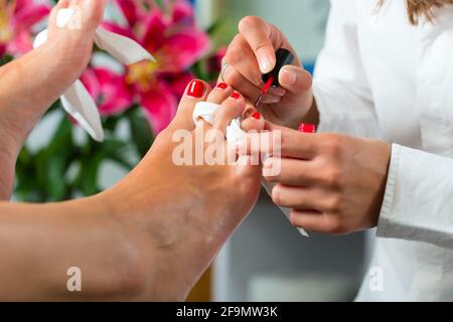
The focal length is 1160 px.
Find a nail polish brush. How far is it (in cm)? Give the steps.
Pixel: (274, 74)
Edges: (256, 107), (288, 50)
Apparent size = √((288 − 256)² + (107 − 50)²) = 65 px
Real size ≈ 5.5 cm
Depth = focal length × real size / apparent size = 1160 × 5.5 / 65 = 98.2 cm
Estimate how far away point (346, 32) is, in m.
1.119
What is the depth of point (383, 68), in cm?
104.6
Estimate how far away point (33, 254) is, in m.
0.780
